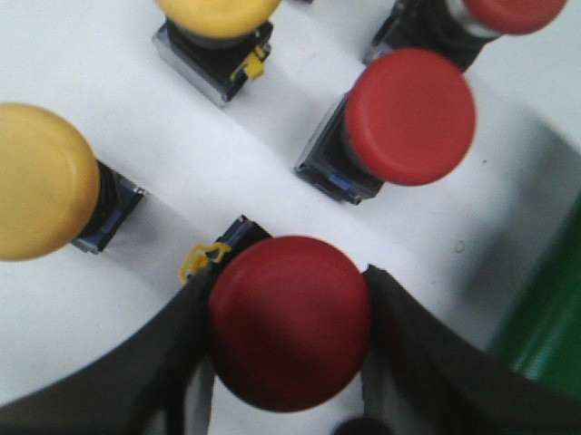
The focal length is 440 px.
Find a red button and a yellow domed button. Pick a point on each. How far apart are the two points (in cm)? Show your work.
Red button: pixel (410, 111), depth ≈ 12.4 cm
Yellow domed button: pixel (49, 171), depth ≈ 10.7 cm
Difference across the image ≈ 9.3 cm
Depth difference = 12.4 − 10.7 = 1.7 cm
Distance = √(difference across the image² + depth difference²) = √(9.3² + 1.7²) = 9.5 cm
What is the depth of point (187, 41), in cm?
15.3
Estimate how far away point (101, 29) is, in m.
0.18
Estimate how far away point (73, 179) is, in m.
0.11
